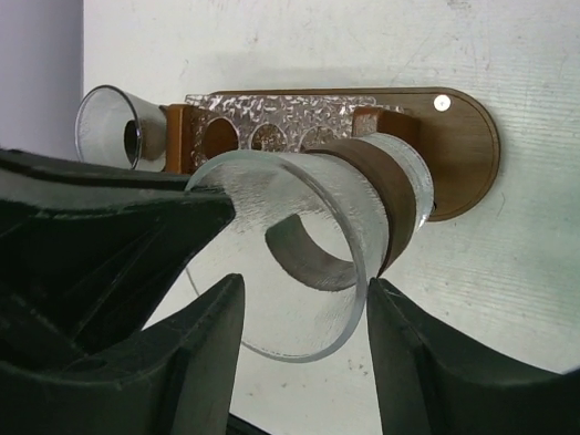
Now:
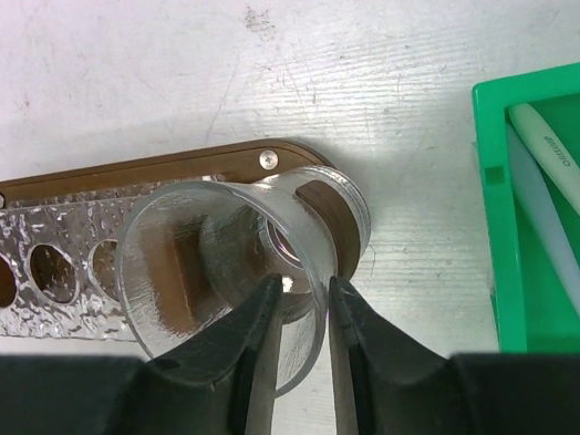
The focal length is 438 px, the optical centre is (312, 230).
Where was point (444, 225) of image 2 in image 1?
[571, 186]
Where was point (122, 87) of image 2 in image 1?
[333, 37]
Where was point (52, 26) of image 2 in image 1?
out of view
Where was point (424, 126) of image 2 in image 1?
[575, 102]
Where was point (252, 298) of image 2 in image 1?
on the gripper
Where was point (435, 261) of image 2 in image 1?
[555, 216]
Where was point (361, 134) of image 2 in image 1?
[519, 101]
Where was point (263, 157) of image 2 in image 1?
[438, 101]
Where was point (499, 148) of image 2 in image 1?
out of view
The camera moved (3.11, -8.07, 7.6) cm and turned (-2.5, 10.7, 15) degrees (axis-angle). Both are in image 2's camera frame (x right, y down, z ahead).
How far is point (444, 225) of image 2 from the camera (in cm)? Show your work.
Same point in image 1: (571, 186)
Lens distortion: small
Without the rotation = (571, 186) rotated by (2.5, -10.7, -15) degrees = (452, 120)
Parallax in y = 120 - 225 = -105 px
Pixels from centre = 120 - 230 = -110 px
Depth = (focal length · move down - pixels from centre · move ahead) / parallax = (438 · (-8.07) - (-110) · 7.6) / (-105) = (-3534.66 - (-836)) / (-105) = -2698.66 / (-105) = 25.7 cm
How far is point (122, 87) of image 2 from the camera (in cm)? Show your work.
Same point in image 1: (333, 37)
Lens distortion: small
Without the rotation = (333, 37) rotated by (2.5, -10.7, -15) degrees = (196, 22)
Parallax in x = 196 - 122 = 74 px
Pixels from centre = 196 - 312 = -116 px
Depth = (focal length · move right - pixels from centre · move ahead) / parallax = (438 · 3.11 - (-116) · 7.6) / 74 = (1362.18 - (-881.6)) / 74 = 2243.78 / 74 = 30.3 cm
